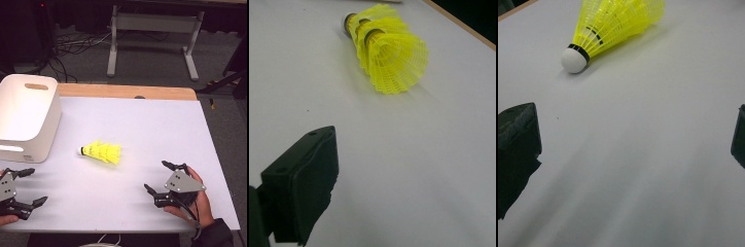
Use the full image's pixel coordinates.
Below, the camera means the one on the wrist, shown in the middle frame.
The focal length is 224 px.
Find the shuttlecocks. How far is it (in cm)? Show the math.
Pixel: (388, 48)
Opposite edges: (359, 65), (410, 32)
Size in the image = sqrt((410 - 359)^2 + (65 - 32)^2) = 61 px
Actual size ≈ 6.1 cm
Distance = focal length * actual size / size in the image = 224 * 6.1 / 61 = 22.4 cm
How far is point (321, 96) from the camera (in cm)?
20.0
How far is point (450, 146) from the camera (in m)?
0.209
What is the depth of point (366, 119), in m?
0.199
